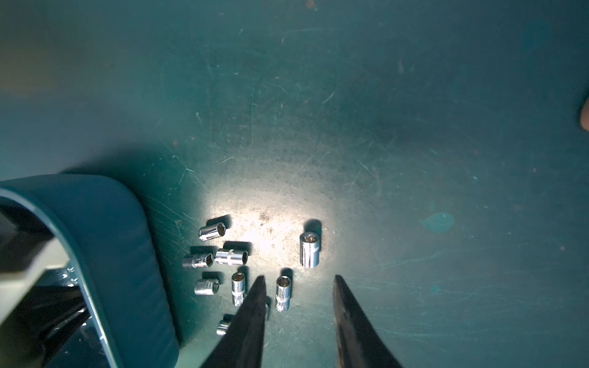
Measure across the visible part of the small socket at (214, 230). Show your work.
True span ~ 2.3 cm
Edge pixels: (199, 235), (225, 227)
Apparent span = sqrt((225 - 199)**2 + (235 - 227)**2) = 27 px
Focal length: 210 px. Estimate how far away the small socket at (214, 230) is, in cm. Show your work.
Distance from the camera = focal length * true span / apparent span = 210 * 2.3 / 27 = 17.9 cm
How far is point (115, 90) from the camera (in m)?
0.172
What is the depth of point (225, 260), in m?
0.179
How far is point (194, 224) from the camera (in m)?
0.190
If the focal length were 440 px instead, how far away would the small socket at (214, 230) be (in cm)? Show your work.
Distance from the camera = focal length * true span / apparent span = 440 * 2.3 / 27 = 37.5 cm
